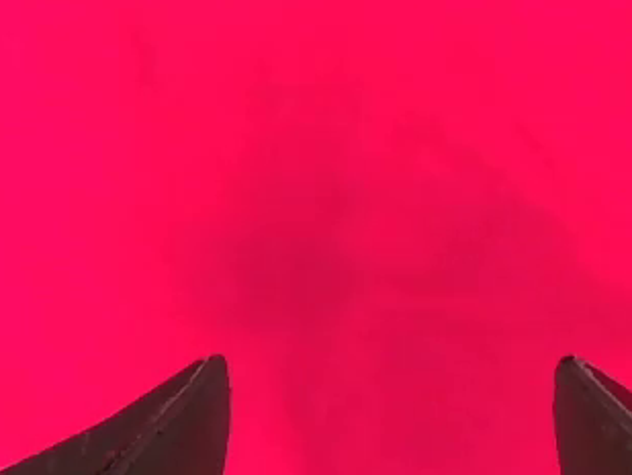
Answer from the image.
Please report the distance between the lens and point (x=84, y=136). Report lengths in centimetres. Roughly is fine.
22 cm

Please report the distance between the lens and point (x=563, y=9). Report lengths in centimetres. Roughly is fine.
20 cm

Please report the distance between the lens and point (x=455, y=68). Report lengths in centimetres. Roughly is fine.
21 cm

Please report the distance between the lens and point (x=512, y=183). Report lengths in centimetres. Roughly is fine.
21 cm

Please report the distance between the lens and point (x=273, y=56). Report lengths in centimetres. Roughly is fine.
21 cm

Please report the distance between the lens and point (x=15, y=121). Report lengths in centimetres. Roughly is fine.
23 cm

